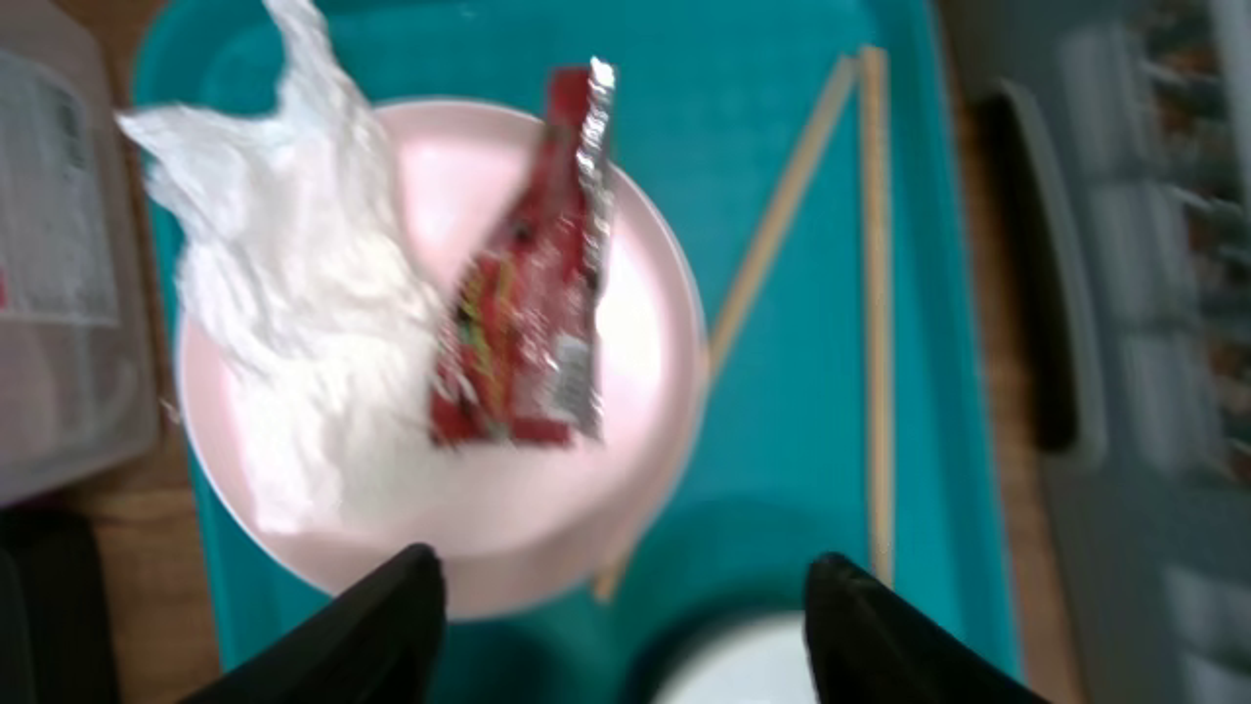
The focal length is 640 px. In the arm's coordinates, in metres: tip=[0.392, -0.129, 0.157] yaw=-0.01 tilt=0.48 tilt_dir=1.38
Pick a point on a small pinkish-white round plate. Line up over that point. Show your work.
Small pinkish-white round plate: pixel (550, 509)
Spot straight below the gripper: (586, 447)
Error right in the image ≈ -0.014 m
Error up in the image ≈ -0.024 m
Image right, in the arm's axes = (cos(yaw), sin(yaw)) = (cos(-0.01), sin(-0.01)) = (1.000, -0.010)
Image up, in the arm's axes = (-sin(yaw), cos(yaw)) = (0.010, 1.000)
Move = error right · image right + error up · image up = -0.014 · (1.000, -0.010) + (-0.024) · (0.010, 1.000) = (-0.014, -0.024) m
Goal = tip + move = (0.392, -0.129) + (-0.014, -0.024) = (0.378, -0.153) m
Length of the move = √((-0.014)² + (-0.024)²) = 0.028 m
Already lined up (within 0.02 m)? 0.028 ≥ 0.02, so no
